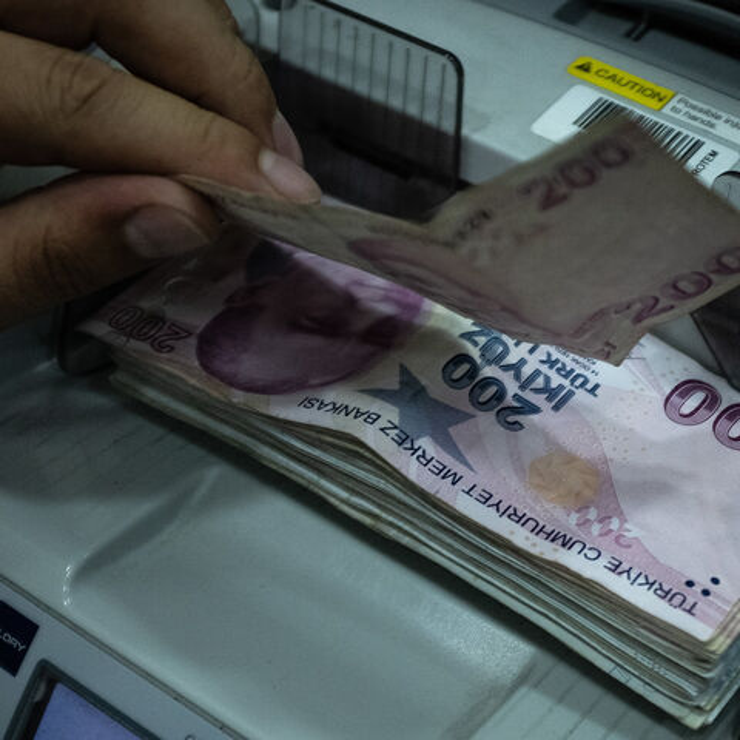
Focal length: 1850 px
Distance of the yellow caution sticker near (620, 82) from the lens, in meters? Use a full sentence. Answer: The distance from the camera to the yellow caution sticker near (620, 82) is 0.486 m.
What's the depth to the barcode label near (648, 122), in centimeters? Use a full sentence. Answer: The estimated depth of the barcode label near (648, 122) from the camera is 47.0 cm.
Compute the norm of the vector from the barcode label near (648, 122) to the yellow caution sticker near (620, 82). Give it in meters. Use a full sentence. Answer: A string stretched from the barcode label near (648, 122) to the yellow caution sticker near (620, 82) would measure 0.021 m.
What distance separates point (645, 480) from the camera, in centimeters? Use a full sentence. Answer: Point (645, 480) has a depth from the camera of 42.7 cm.
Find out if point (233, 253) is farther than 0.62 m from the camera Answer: No
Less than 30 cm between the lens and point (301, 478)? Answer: No
